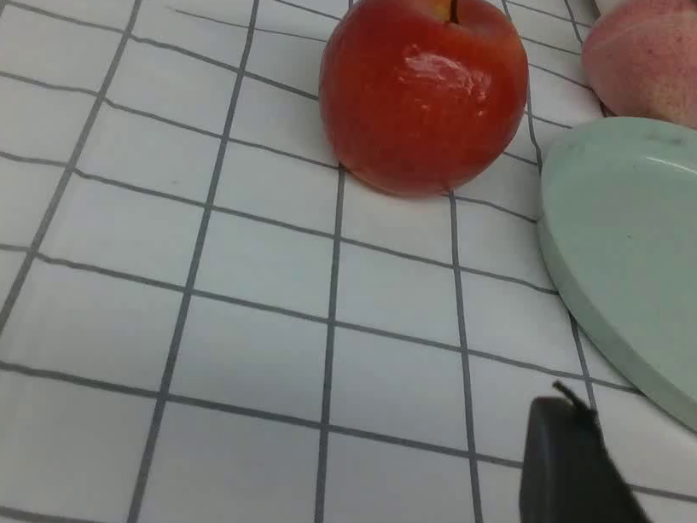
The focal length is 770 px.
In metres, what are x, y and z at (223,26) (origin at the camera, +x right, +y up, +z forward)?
(-0.055, 0.103, 0.336)

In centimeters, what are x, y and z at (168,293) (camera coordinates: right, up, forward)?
(-5.4, -1.0, 23.2)

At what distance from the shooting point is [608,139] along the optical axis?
1.178 ft

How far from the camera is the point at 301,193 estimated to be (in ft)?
0.921

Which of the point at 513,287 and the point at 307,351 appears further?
the point at 513,287

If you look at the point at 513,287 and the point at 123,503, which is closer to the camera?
the point at 123,503

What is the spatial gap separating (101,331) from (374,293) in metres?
0.090

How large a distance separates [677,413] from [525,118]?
6.47 inches

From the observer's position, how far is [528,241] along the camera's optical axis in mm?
306

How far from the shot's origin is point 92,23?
305 mm

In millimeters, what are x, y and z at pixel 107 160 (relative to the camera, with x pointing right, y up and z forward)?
(-81, 34, 260)

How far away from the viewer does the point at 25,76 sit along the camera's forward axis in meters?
0.274

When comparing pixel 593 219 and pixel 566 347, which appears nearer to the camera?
pixel 566 347

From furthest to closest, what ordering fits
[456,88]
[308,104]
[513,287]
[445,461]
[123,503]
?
[308,104] > [513,287] > [456,88] > [445,461] > [123,503]

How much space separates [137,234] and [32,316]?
0.144 ft

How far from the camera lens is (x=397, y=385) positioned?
23.8 centimetres

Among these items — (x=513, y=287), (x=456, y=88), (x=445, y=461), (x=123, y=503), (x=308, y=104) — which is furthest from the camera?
(x=308, y=104)

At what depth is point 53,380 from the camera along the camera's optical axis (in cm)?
20.2

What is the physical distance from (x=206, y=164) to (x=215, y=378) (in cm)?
8.9

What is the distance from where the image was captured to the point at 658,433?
25.9 centimetres

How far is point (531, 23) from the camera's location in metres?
0.443

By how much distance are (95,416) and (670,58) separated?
0.974 ft

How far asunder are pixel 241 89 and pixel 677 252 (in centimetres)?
19.5
